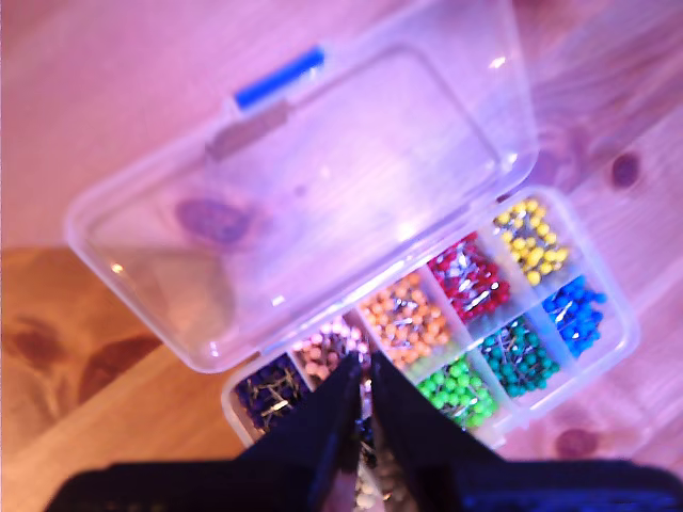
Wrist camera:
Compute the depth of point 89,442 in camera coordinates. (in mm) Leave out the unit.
157

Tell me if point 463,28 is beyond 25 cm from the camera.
nope

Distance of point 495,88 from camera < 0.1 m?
nope

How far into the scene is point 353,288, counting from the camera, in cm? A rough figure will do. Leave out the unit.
16

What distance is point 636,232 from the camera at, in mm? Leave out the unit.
179

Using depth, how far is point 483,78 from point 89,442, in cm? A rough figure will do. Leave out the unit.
18

